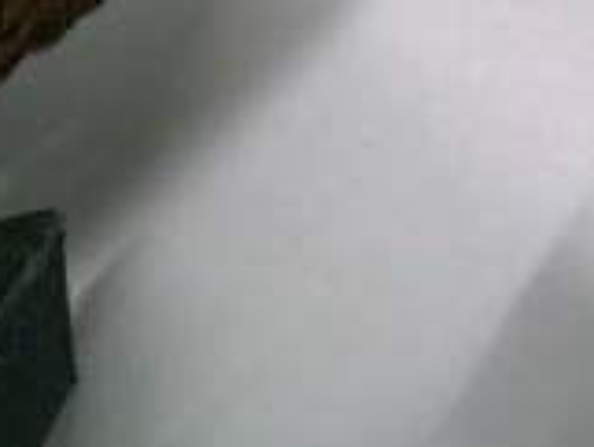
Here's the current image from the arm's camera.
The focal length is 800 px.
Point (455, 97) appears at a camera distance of 12.2cm.
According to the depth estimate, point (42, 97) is 12.1cm from the camera.
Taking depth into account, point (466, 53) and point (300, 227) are 4.1cm apart.
